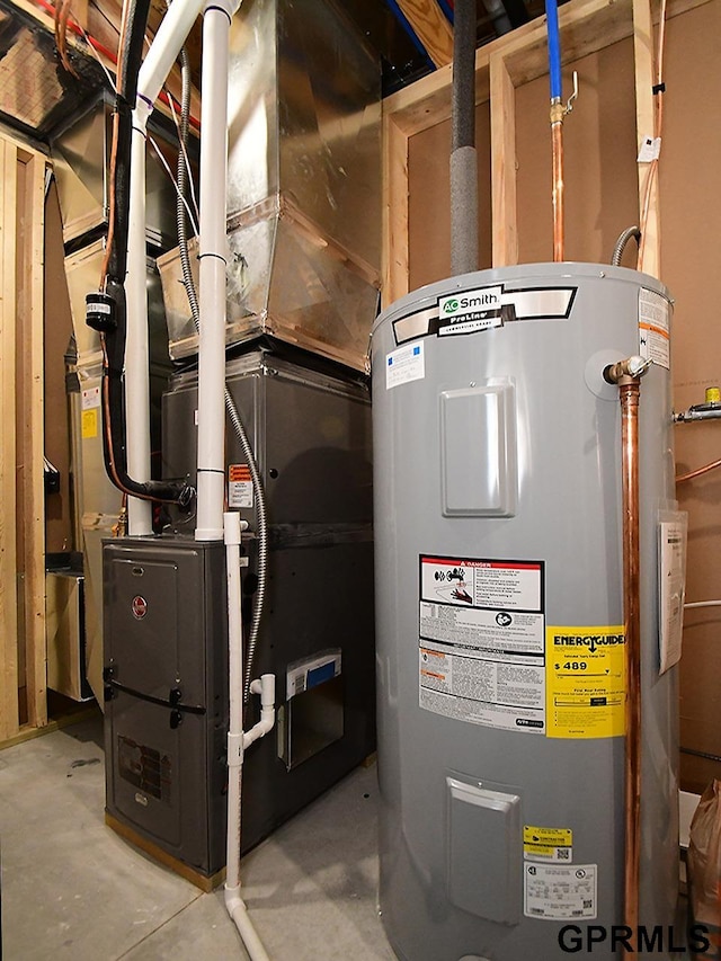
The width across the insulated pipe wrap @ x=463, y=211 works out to 6.0 cm.
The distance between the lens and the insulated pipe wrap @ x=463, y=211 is 136.1 cm.
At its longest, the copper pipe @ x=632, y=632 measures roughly 87.3 cm.
